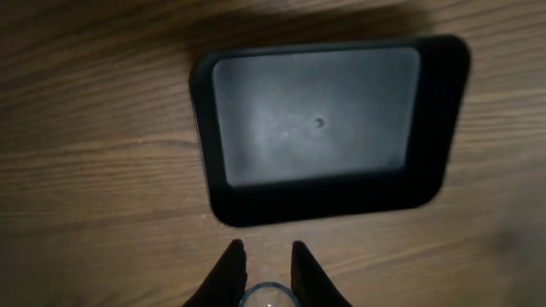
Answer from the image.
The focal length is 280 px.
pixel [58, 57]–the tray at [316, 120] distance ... 193mm
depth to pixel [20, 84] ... 195mm
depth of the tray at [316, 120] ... 227mm
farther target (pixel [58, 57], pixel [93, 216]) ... pixel [93, 216]
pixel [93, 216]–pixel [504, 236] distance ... 431mm
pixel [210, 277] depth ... 70mm
